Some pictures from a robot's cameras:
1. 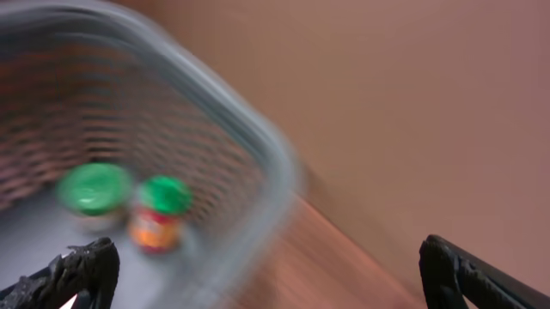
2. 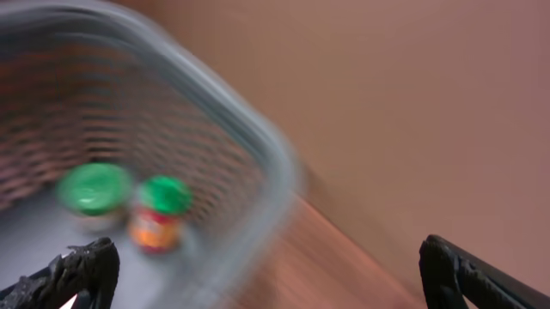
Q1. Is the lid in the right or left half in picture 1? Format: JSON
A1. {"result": "left"}

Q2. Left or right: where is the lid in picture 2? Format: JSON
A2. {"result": "left"}

